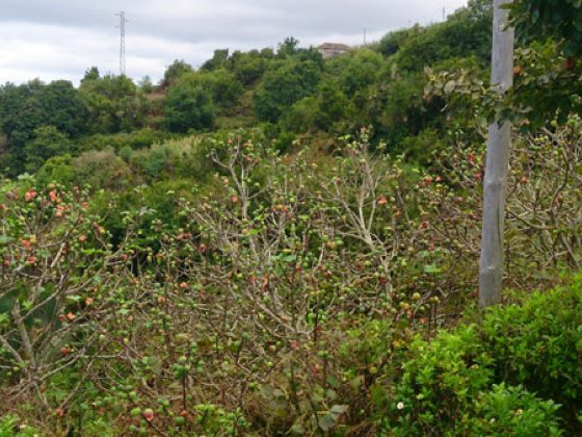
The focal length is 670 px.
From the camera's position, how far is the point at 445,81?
12.4ft

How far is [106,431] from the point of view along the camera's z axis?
3.21 meters

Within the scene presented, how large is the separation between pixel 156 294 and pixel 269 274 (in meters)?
0.87

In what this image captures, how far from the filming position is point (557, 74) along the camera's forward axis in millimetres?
2860

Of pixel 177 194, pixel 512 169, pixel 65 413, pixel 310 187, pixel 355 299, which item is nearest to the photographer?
pixel 65 413

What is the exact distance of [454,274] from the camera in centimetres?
480

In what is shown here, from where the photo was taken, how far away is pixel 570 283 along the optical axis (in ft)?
11.5

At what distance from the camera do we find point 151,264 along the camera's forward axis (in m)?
6.94

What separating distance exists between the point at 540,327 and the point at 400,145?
11.0 meters

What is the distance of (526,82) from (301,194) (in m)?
3.72

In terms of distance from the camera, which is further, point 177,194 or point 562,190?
point 177,194

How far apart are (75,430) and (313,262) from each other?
1.90m

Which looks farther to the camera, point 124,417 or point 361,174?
point 361,174

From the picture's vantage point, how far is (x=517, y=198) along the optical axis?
5259 millimetres

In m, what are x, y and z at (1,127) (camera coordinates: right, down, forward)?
(-13.96, -4.39, 32.24)

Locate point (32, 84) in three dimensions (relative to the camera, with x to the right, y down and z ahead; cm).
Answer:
(-1358, -703, 3514)

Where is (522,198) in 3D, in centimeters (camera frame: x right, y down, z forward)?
(190, -17, 545)

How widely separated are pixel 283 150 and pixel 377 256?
12049 mm

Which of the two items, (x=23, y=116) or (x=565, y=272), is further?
(x=23, y=116)

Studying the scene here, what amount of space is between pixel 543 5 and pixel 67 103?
34.2 meters

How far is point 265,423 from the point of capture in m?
3.21

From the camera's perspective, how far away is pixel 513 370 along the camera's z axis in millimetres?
3130

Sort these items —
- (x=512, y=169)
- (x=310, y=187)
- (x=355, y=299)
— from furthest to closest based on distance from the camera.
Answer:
(x=310, y=187) → (x=512, y=169) → (x=355, y=299)
